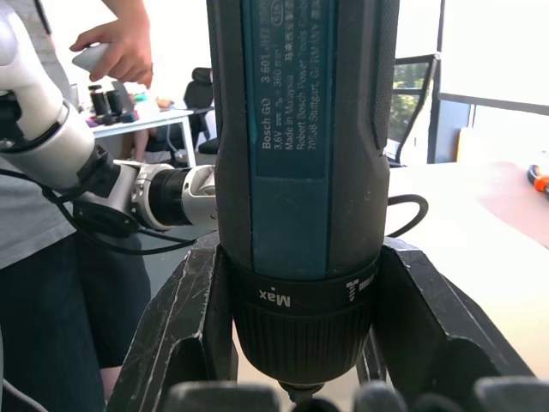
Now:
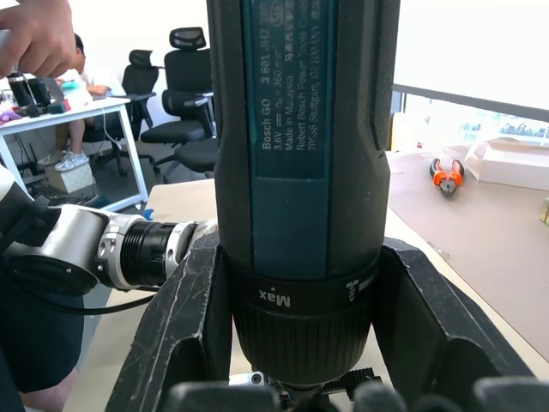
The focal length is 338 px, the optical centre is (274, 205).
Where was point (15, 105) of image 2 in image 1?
[92, 114]
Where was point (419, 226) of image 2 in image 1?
[528, 230]
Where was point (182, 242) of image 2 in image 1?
hidden
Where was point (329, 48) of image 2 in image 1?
on the gripper
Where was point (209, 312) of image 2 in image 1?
on the gripper
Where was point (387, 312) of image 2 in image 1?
on the gripper
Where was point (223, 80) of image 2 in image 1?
on the gripper
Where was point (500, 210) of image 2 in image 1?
out of view
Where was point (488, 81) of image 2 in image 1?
out of view
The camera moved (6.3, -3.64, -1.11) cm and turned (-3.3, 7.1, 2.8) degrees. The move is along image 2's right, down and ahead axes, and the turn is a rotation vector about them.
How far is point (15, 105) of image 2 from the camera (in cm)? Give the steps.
Match in image 1: (92, 114)
Lens distortion: too large to triangulate
Estimated depth ≈ 170.3 cm
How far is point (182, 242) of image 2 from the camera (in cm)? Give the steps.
Match in image 1: hidden, so can't triangulate
Estimated depth ≈ 27.4 cm
